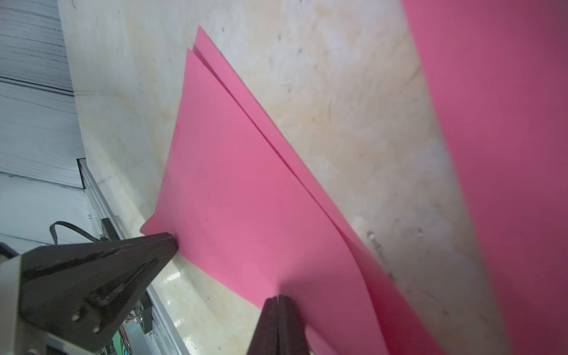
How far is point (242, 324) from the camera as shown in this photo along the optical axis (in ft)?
0.404

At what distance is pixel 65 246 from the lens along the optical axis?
12.6cm

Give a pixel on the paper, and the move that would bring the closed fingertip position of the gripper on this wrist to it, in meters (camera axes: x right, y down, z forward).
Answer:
(239, 184), offset (-0.020, -0.052, 0.000)

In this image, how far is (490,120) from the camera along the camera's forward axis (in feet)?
0.136

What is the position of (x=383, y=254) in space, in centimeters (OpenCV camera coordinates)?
(3.1, 1.9, 5.9)

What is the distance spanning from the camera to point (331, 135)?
0.204 feet

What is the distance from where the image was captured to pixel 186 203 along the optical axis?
0.138 m

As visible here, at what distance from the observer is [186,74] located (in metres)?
0.106

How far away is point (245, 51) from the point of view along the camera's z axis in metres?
0.078

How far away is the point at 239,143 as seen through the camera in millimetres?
89

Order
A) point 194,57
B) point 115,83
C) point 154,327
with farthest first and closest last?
1. point 154,327
2. point 115,83
3. point 194,57

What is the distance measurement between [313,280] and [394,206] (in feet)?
0.136

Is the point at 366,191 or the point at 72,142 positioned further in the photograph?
the point at 72,142

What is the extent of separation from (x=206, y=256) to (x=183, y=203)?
1.51 inches

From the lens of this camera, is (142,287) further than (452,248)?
Yes

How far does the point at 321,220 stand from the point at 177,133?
0.347 feet

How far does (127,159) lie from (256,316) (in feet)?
0.674

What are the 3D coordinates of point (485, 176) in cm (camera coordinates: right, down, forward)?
(4.5, -0.2, 4.3)
